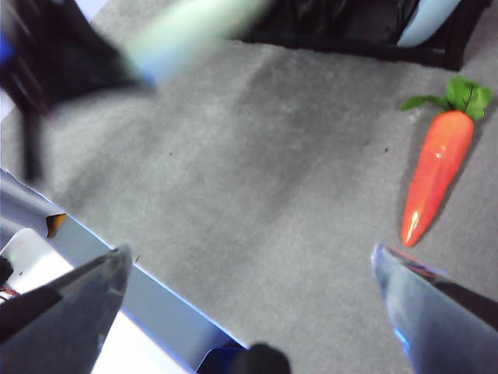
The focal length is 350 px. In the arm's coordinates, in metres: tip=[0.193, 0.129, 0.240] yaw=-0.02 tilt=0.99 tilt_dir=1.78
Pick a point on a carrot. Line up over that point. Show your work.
Carrot: at (448, 138)
Going straight down, the gripper lands at: (335, 350)
Offset right in the picture ~ 0.134 m
Offset up in the picture ~ 0.175 m
Picture right, in the arm's axes = (cos(yaw), sin(yaw)) = (cos(-0.02), sin(-0.02)) = (1.000, -0.020)
Picture up, in the arm's axes = (-sin(yaw), cos(yaw)) = (0.020, 1.000)
Move = offset right * picture right + offset up * picture up = 0.134 * (1.000, -0.020) + 0.175 * (0.020, 1.000) = (0.138, 0.172) m
Goal = tip + move = (0.193, 0.129) + (0.138, 0.172) = (0.331, 0.301) m
Distance to move = sqrt(0.138**2 + 0.172**2) = 0.221 m
Lined up to begin with (within 0.02 m)? 0.221 >= 0.02, so no
